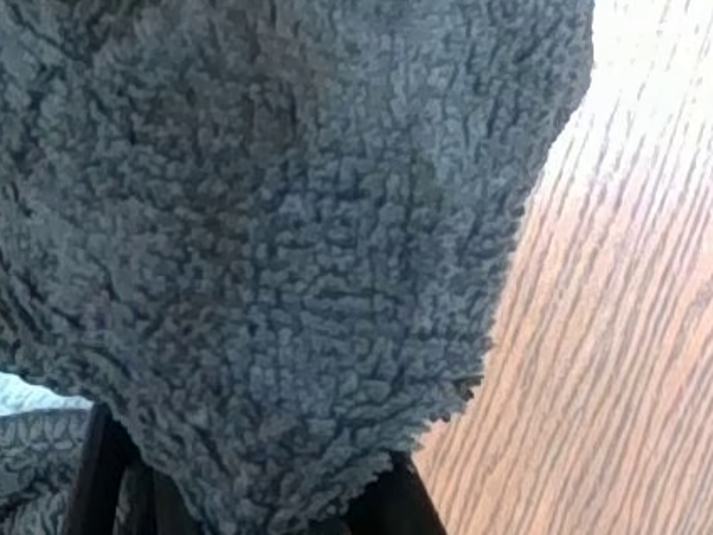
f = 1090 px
How far does the spot at pixel (619,59) lie from the point of view of this shot? Report lengths in cm.
43.9 centimeters
Find the depth of the spot at pixel (646,32). Report lengths in cm.
43.9 centimeters
The spot at pixel (643,522) — depth? Report lengths in cm.
49.6 centimeters
